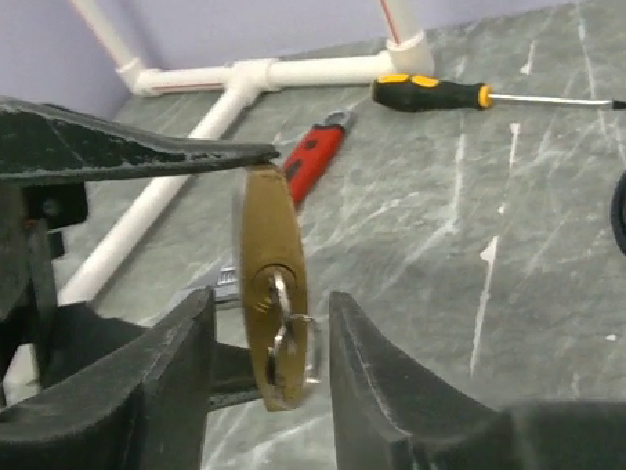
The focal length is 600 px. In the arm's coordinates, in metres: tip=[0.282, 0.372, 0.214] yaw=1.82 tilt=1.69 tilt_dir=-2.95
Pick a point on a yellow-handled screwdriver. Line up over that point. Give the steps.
Yellow-handled screwdriver: pixel (406, 93)
Spot straight below the gripper: (290, 328)
Gap right in the picture ≈ 0.028 m
Gap up in the picture ≈ 0.349 m
Picture right, in the arm's axes = (cos(yaw), sin(yaw)) = (cos(1.82), sin(1.82)) = (-0.247, 0.969)
Picture up, in the arm's axes = (-sin(yaw), cos(yaw)) = (-0.969, -0.247)
Move = gap right × picture right + gap up × picture up = 0.028 × (-0.247, 0.969) + 0.349 × (-0.969, -0.247) = (-0.345, -0.059) m
Target = tip + move = (0.282, 0.372) + (-0.345, -0.059) = (-0.063, 0.313) m
Length of the move = √((-0.345)² + (-0.059)²) = 0.350 m
Already lined up (within 0.02 m)? 0.350 ≥ 0.02, so no
